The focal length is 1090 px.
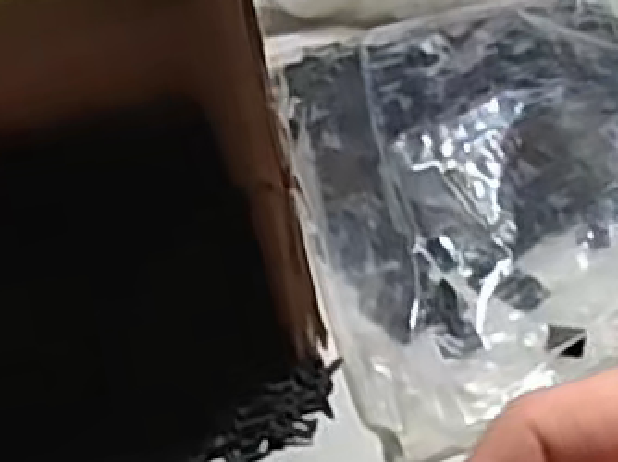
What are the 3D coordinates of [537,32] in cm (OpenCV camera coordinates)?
(10.2, -8.9, 47.9)

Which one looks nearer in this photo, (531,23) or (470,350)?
(470,350)

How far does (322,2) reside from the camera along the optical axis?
0.60 metres

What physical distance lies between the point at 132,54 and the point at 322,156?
0.10 m

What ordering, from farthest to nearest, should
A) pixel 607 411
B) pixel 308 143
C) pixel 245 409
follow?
pixel 308 143 → pixel 245 409 → pixel 607 411

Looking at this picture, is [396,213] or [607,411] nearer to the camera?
[607,411]

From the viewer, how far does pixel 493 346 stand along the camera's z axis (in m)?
0.40

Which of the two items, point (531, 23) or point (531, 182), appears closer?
point (531, 182)

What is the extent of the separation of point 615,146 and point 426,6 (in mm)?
210

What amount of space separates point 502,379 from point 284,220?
0.10 m

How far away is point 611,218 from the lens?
1.235 ft

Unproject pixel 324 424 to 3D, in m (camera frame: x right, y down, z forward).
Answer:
(0.006, 0.066, 0.384)

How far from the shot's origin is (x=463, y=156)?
16.38 inches

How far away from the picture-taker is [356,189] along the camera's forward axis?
0.45 m

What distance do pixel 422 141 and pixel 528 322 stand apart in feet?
0.27

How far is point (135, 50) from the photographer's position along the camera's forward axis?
1.317 ft

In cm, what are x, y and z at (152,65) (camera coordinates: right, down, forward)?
(-5.7, -6.0, 40.3)

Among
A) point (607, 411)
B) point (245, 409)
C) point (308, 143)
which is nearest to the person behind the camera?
point (607, 411)

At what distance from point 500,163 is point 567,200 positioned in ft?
0.11

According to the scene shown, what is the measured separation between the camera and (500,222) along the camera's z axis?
1.282ft

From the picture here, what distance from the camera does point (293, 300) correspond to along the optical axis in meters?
0.38

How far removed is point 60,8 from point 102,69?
26 millimetres

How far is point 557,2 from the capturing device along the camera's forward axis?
516 millimetres
